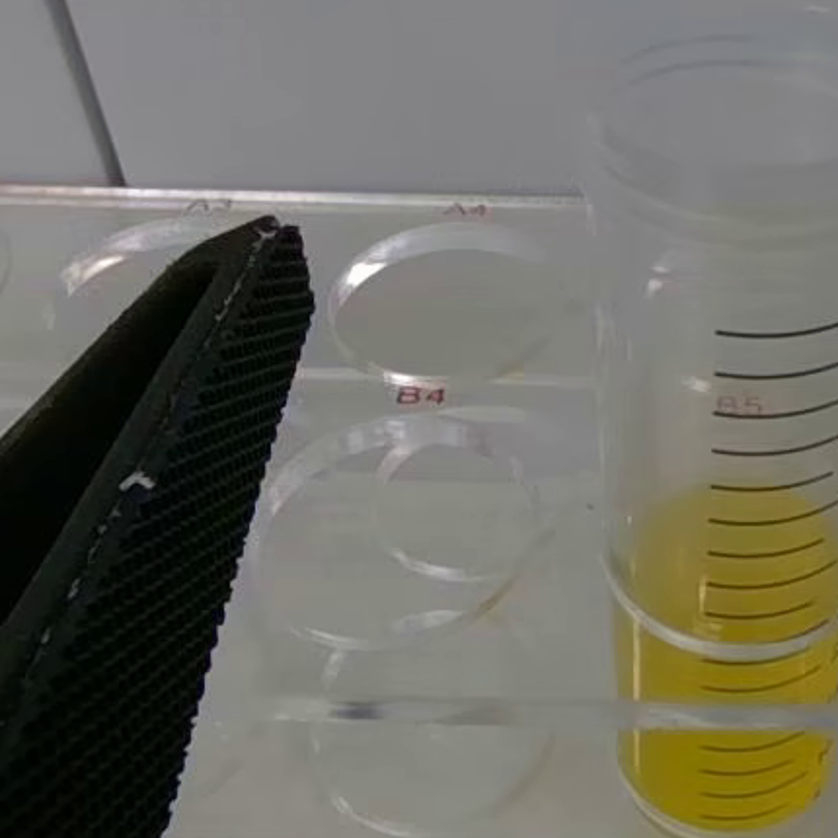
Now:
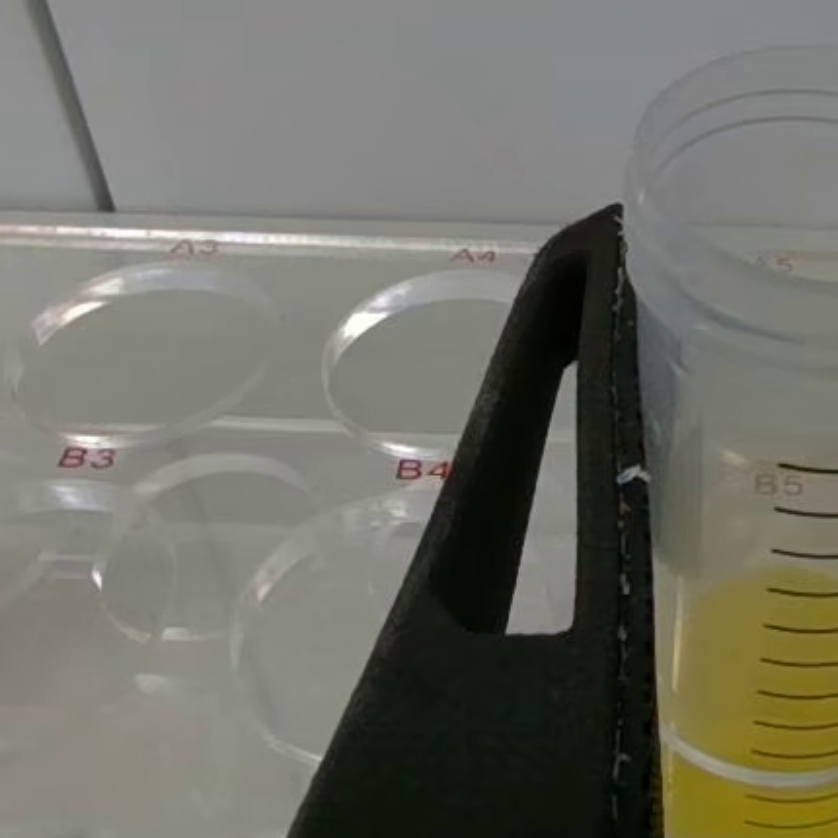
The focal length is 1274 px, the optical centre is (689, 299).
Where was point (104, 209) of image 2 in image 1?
[116, 184]
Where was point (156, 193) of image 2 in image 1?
[165, 172]
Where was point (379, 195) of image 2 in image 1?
[377, 159]
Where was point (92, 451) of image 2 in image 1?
hidden
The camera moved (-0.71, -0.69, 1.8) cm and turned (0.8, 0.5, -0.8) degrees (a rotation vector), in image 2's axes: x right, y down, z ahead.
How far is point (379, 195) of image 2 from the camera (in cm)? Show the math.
Match in image 1: (377, 159)
Lens distortion: small
With the camera's turn undone = (377, 159) rotated by (-0.8, -0.5, 0.8) degrees = (368, 172)
Parallax in y = 172 - 195 = -23 px
Pixels from centre = 172 - 299 = -127 px
Depth = (focal length × move down - pixels from centre × move ahead) / parallax = (1274 × (-0.69) - (-127) × 1.8) / (-23) = (-879.06 - (-228.6)) / (-23) = -650.46 / (-23) = 28.3 cm
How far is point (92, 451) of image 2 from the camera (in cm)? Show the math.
Match in image 1: hidden, so can't triangulate
Depth by eye ≈ 21.6 cm
